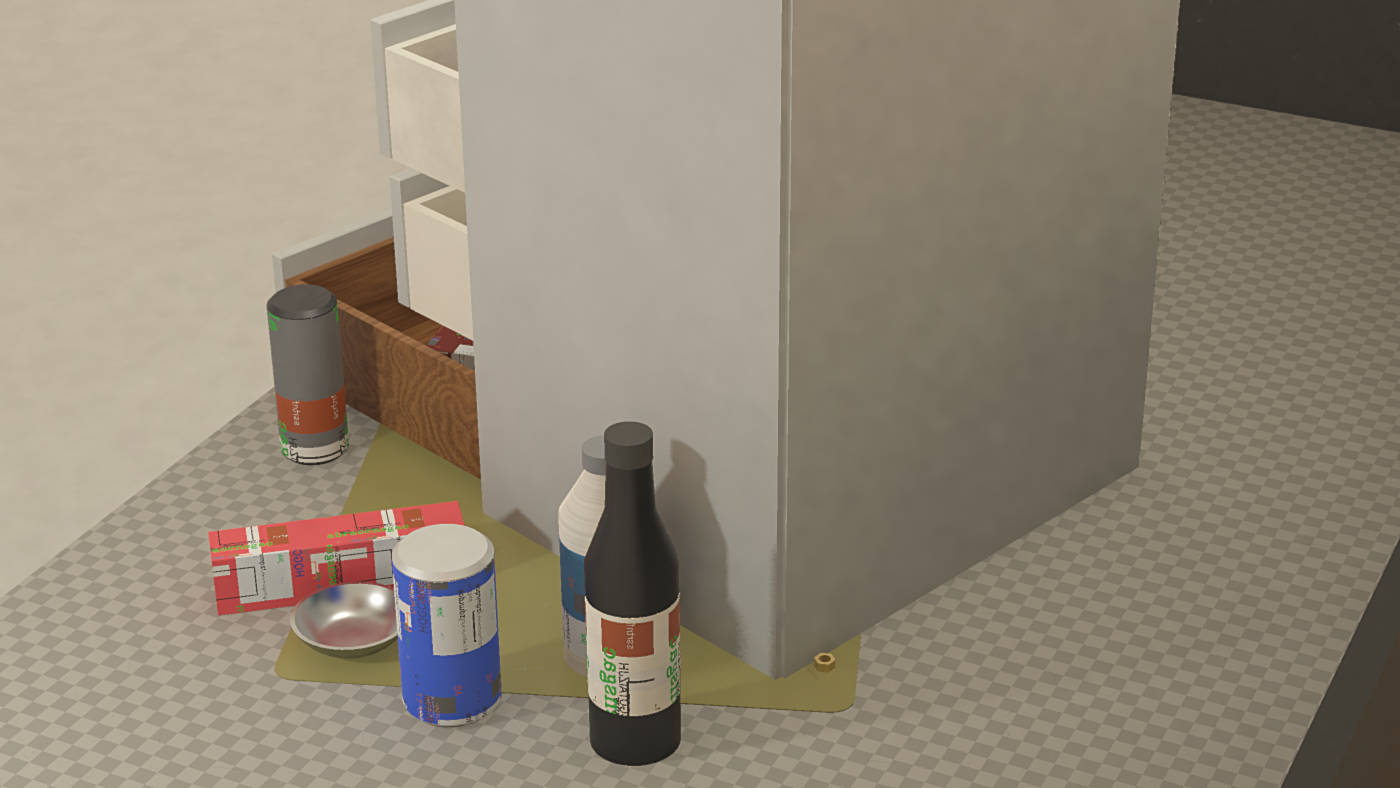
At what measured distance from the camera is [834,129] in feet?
5.25

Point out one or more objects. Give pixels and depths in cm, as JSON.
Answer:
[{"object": "can", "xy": [447, 624], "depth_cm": 167.8}, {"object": "box", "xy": [312, 554], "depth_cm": 183.2}]

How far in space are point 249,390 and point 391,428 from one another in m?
1.44

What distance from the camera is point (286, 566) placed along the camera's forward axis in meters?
1.83

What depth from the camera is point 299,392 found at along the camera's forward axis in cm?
198.5

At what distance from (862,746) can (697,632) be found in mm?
167

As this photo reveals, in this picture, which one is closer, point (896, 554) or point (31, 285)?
point (896, 554)

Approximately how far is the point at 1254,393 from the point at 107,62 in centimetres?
280.4

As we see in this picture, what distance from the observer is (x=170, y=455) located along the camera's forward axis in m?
3.29

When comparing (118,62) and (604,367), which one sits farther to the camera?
(118,62)

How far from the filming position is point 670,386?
173.7 centimetres

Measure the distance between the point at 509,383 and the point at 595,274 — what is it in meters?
0.15

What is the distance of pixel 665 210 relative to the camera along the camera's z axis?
1.68m

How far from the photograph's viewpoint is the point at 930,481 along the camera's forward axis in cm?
181.1

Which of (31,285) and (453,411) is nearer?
(453,411)

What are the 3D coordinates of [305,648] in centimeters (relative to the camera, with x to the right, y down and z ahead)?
(-27.2, 17.6, 180.3)

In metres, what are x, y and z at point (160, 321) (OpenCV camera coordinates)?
(-0.745, -0.100, 3.609)

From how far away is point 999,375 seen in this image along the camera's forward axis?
1.83 metres
